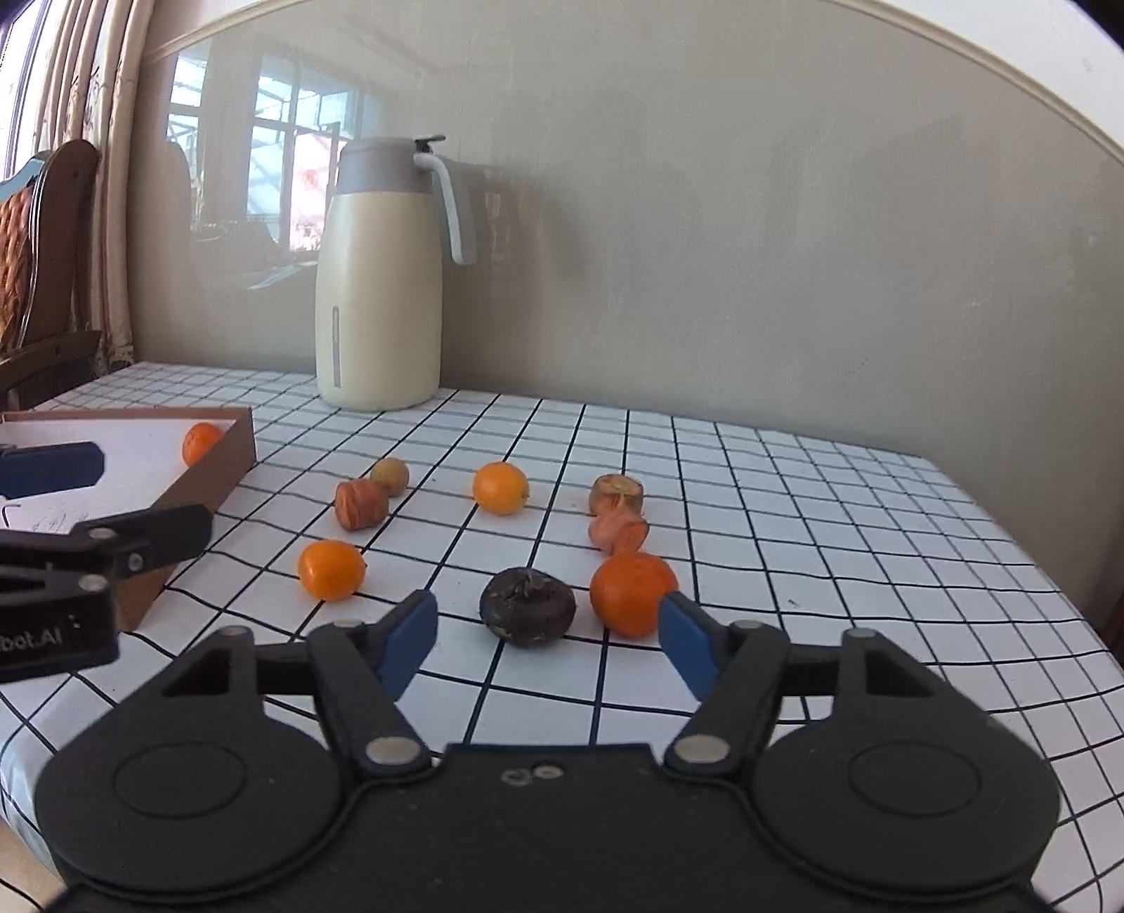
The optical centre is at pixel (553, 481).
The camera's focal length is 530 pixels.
**What is the 3D position of the cream jug relative to the camera, given as x, y, z in centimeters with axes x right, y down, z forward?**
(-15.5, -17.9, 44.2)

**How many centimeters is the tangerine from the camera along each axis? The axes are x right, y down, z forward; give signed x, y, z.**
(3.7, 5.1, 22.7)

